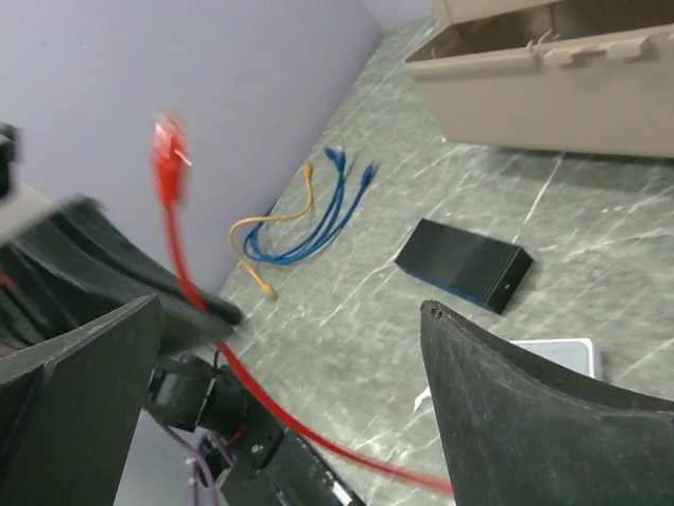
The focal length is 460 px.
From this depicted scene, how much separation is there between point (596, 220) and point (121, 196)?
2.241 feet

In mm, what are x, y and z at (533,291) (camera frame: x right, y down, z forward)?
(188, 37, 452)

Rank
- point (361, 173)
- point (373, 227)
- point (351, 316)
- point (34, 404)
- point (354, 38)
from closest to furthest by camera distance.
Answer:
point (34, 404)
point (351, 316)
point (373, 227)
point (361, 173)
point (354, 38)

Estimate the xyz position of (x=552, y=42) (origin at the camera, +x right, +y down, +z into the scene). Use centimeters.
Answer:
(17.5, -17.2, 38.2)

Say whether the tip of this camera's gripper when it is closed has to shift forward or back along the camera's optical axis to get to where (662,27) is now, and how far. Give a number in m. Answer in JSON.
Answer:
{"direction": "forward", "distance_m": 0.152}

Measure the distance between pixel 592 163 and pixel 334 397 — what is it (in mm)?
378

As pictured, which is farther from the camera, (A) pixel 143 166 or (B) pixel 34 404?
(A) pixel 143 166

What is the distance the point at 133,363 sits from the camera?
0.398ft

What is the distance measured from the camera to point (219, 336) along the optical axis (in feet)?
0.775

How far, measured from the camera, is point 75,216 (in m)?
0.243

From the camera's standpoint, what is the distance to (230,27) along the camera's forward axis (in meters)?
0.787

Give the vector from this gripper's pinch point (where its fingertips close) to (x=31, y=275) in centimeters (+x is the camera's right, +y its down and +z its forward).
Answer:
(-13.9, -0.7, 7.2)

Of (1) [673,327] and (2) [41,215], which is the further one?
(1) [673,327]

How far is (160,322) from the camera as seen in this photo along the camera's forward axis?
0.147 m

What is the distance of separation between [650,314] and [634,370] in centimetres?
4.8

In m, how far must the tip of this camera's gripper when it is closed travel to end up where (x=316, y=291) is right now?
0.523

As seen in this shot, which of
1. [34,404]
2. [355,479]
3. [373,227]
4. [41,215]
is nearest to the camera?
[34,404]

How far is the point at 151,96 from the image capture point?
739 millimetres

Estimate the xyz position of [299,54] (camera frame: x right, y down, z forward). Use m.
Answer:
(-0.073, -0.382, 0.872)

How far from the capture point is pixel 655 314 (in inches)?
14.75

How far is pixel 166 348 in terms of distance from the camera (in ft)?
0.806

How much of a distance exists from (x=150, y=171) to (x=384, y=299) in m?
0.472

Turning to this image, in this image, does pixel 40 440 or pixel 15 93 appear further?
pixel 15 93

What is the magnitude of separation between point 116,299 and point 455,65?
363 millimetres

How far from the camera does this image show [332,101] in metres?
0.932

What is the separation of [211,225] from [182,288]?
62.5 cm

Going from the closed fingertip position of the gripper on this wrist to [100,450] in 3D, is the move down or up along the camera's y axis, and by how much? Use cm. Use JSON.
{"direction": "down", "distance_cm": 2.8}
